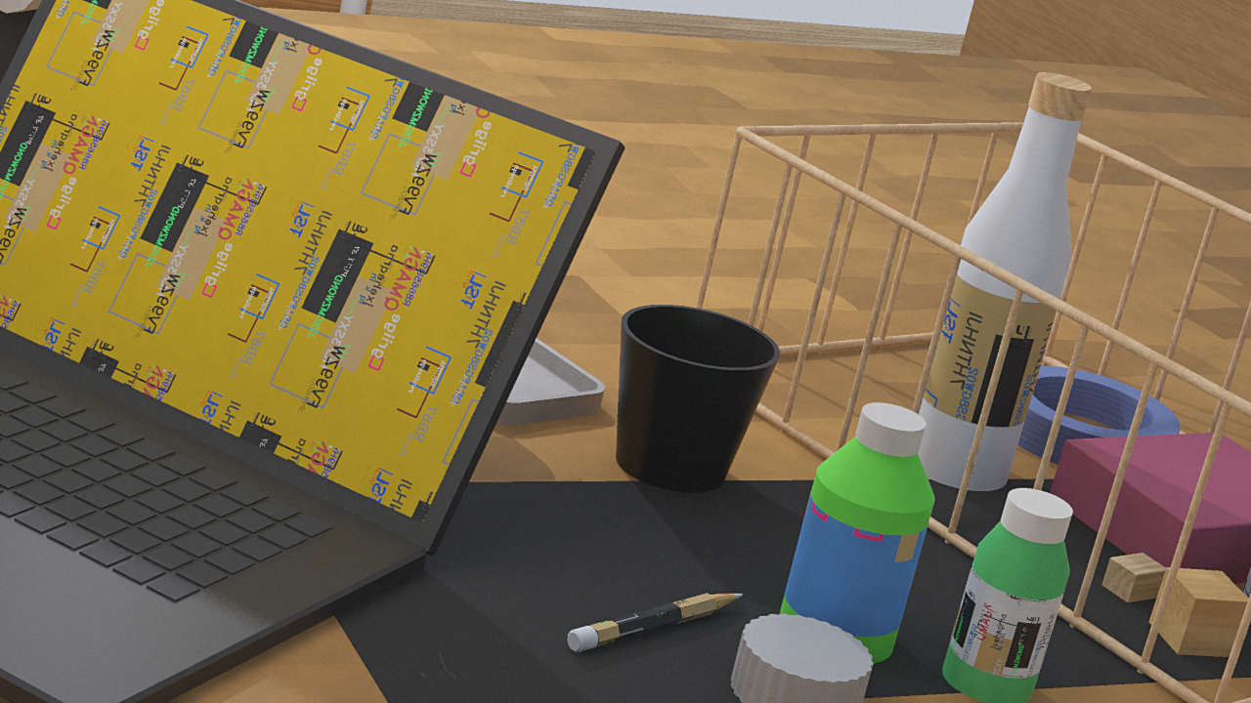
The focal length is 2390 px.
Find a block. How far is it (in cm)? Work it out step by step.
Pixel: (1201, 613)
Edges: (1168, 602), (1238, 625)
Apparent size = √((1238 − 1168)² + (625 − 602)²) = 74 px
True size ≈ 3.6 cm
Distance from the camera = focal length × true size ÷ apparent size = 2390 × 3.6 ÷ 74 = 116.3 cm
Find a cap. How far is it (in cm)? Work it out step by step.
Pixel: (799, 662)
Edges: (736, 658), (871, 658)
Apparent size = 871 − 736 = 135 px
True size ≈ 6.1 cm
Distance from the camera = focal length × true size ÷ apparent size = 2390 × 6.1 ÷ 135 = 108.0 cm
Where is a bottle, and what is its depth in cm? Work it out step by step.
Pixel: (864, 530)
Edges: (837, 626), (897, 406)
Apparent size = √((897 − 837)² + (626 − 406)²) = 228 px
True size ≈ 10.5 cm
Distance from the camera = focal length × true size ÷ apparent size = 2390 × 10.5 ÷ 228 = 110.1 cm
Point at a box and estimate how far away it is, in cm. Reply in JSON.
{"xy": [1164, 497], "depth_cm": 128.1}
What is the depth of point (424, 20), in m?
2.05
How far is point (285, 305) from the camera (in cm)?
116.1
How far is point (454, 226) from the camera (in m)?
1.14
